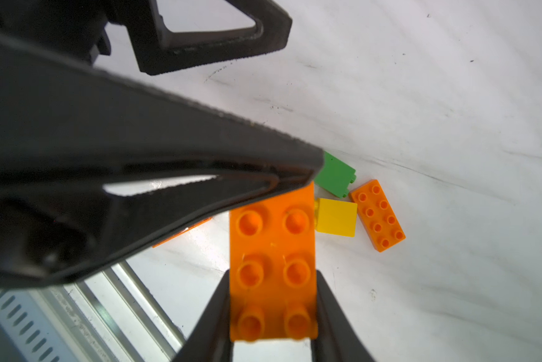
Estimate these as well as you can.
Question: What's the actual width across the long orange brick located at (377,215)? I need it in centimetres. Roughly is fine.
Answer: About 3 centimetres.

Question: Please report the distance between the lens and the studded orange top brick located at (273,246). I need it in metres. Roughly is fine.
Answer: About 0.08 metres.

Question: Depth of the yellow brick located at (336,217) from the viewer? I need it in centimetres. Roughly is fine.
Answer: About 21 centimetres.

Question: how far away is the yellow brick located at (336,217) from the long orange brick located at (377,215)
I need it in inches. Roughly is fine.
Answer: About 2 inches.

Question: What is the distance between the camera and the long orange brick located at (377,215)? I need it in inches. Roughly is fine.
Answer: About 9 inches.

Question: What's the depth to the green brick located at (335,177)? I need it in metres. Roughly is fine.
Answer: About 0.21 metres.

